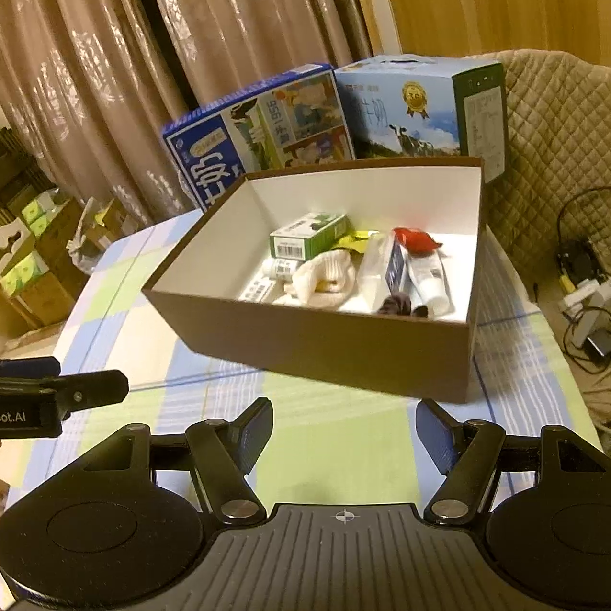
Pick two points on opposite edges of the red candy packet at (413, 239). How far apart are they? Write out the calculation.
Real size ≈ 5.1 cm
Opposite edges: (397, 227), (430, 251)
Apparent size = √((430 - 397)² + (251 - 227)²) = 41 px
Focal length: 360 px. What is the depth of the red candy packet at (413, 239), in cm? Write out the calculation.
Distance = focal length × real size / apparent size = 360 × 5.1 / 41 = 44.8 cm
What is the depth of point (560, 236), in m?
0.71
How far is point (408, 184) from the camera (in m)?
0.42
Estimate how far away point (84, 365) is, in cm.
48.8
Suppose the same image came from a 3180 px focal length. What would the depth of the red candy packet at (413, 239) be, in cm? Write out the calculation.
Distance = focal length × real size / apparent size = 3180 × 5.1 / 41 = 395.6 cm
